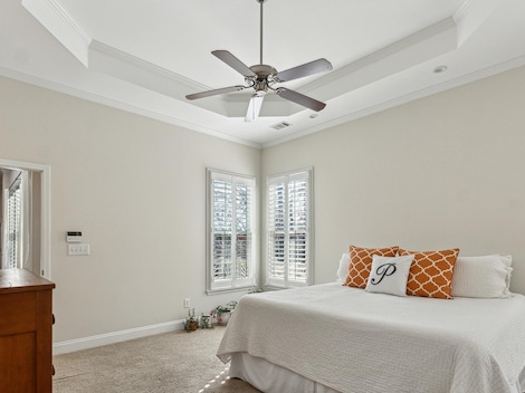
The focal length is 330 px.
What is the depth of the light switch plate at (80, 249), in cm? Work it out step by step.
Endpoints: (67, 249), (90, 249)
Real size ~ 24.3 cm
Size in the image = 90 - 67 = 23 px
Distance from the camera = focal length * real size / size in the image = 330 * 24.3 / 23 = 348.7 cm
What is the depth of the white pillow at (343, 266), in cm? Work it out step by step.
Endpoints: (346, 252), (340, 283)
Real size ~ 35.7 cm
Size in the image = sqrt((346 - 340)**2 + (283 - 252)**2) = 32 px
Distance from the camera = focal length * real size / size in the image = 330 * 35.7 / 32 = 368.2 cm
